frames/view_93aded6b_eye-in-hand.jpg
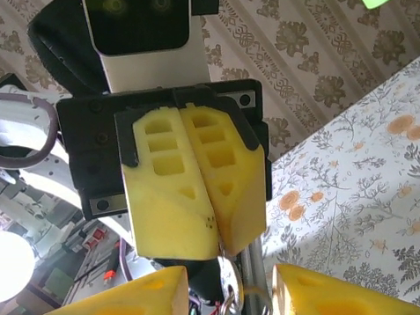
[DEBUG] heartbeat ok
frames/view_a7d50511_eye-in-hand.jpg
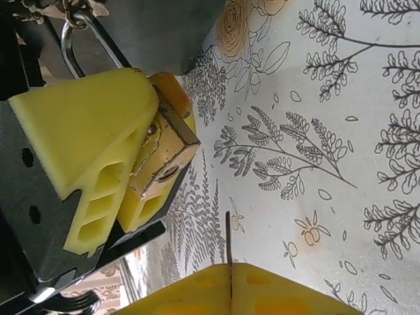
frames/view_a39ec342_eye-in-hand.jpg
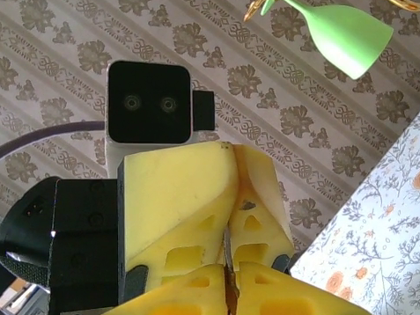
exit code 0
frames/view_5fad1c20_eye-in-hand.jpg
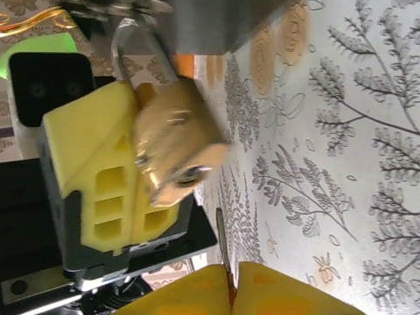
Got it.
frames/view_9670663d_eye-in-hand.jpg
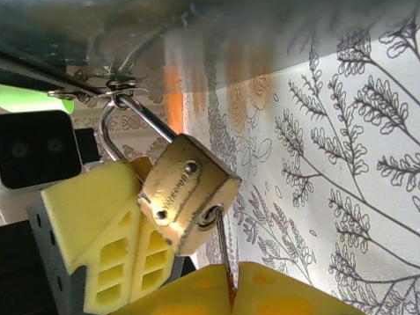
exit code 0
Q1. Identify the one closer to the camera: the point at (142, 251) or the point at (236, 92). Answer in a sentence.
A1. That would be the point at (142, 251).

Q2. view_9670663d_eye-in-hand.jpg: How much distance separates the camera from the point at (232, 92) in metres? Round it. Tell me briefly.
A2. 0.19 m or so.

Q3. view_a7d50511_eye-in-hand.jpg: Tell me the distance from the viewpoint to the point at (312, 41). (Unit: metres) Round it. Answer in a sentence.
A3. The camera is 0.11 m from the point at (312, 41).

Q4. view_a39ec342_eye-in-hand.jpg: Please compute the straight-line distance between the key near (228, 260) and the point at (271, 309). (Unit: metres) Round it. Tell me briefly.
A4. Somewhere around 0.02 m.

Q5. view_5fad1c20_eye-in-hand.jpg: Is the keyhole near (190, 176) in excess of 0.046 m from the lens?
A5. Yes

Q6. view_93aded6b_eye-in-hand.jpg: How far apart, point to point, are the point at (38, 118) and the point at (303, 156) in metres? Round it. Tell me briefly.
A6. Roughly 0.44 m in a straight line.

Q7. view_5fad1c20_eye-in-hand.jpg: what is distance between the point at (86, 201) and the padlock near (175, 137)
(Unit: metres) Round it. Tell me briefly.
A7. ~0.04 m

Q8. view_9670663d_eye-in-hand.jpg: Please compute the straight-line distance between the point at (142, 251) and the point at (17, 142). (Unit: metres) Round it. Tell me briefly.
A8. approx 0.11 m

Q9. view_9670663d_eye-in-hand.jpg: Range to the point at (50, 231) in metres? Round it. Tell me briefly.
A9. Roughly 0.13 m.

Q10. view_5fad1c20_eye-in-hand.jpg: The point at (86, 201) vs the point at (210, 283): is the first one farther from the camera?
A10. Yes

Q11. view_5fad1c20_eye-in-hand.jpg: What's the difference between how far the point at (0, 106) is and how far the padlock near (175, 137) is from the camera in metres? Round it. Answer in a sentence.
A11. That's about 0.60 m.

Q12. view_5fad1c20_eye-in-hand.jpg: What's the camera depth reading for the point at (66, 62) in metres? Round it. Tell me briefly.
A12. Estimated at 0.20 m.

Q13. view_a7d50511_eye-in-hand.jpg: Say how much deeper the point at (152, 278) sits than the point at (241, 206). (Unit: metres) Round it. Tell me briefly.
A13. Around 0.24 m, I think.

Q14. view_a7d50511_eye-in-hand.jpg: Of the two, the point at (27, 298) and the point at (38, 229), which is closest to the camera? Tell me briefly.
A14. Going with the point at (38, 229).

